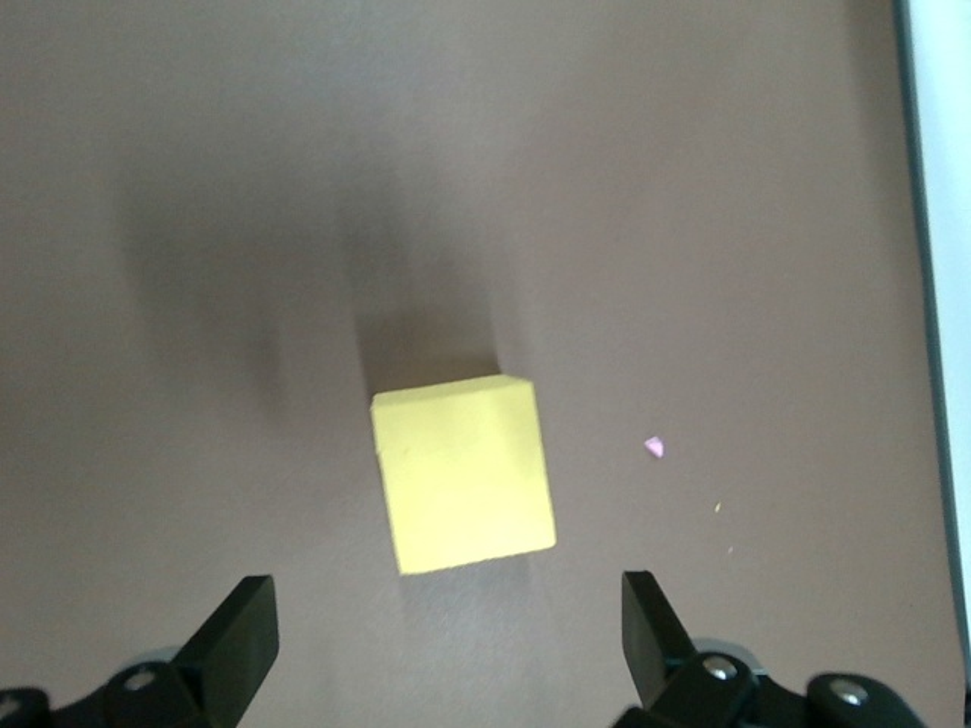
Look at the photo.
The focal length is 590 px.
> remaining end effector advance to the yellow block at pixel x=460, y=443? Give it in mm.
Roughly 57 millimeters.
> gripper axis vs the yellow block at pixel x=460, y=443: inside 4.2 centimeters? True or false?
True.
